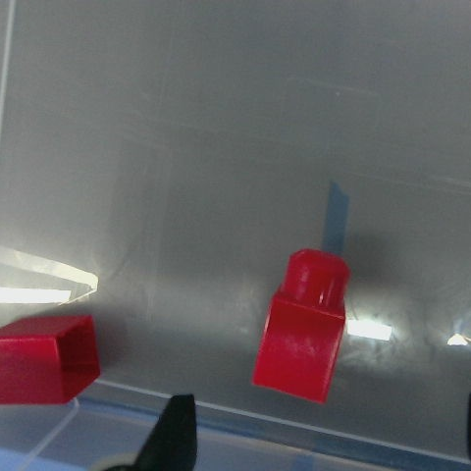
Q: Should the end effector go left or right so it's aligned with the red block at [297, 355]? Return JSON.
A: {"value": "left"}
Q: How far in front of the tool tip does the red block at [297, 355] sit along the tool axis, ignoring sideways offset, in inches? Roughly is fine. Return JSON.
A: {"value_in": 1}
